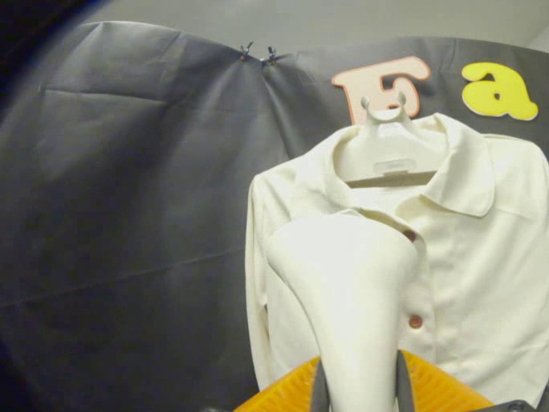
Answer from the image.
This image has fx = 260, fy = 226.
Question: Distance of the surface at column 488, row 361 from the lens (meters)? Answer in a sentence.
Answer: The distance between the lens and the surface at column 488, row 361 is 0.154 m.

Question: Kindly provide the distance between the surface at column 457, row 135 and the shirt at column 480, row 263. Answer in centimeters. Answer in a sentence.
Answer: The straight-line distance between the surface at column 457, row 135 and the shirt at column 480, row 263 is 16.5 cm.

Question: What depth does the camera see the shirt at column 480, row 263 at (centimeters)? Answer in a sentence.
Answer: The distance from the camera to the shirt at column 480, row 263 is 19.0 cm.

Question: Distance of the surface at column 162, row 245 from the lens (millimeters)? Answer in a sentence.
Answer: Along the camera's viewing axis, the surface at column 162, row 245 is 459 mm out.

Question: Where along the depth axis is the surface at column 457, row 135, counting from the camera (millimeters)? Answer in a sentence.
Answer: From the lens, the surface at column 457, row 135 is about 230 mm away.

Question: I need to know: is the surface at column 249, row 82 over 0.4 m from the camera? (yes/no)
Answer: yes

